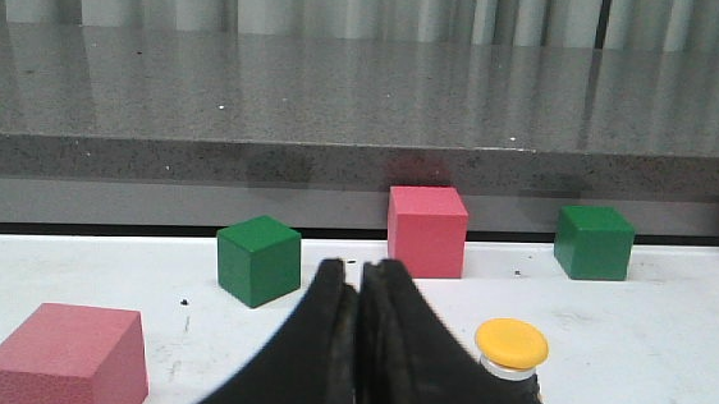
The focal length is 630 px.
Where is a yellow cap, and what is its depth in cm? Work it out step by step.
Position in the image: (511, 343)
Endpoints: (477, 343), (546, 343)
Apparent size = 546 - 477 = 69 px
True size ≈ 3.6 cm
Distance from the camera = focal length × true size / apparent size = 630 × 3.6 / 69 = 32.9 cm
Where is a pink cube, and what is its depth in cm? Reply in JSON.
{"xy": [64, 382], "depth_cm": 31.2}
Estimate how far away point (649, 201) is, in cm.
59.4
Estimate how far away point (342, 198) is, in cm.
58.1
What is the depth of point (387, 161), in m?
0.566
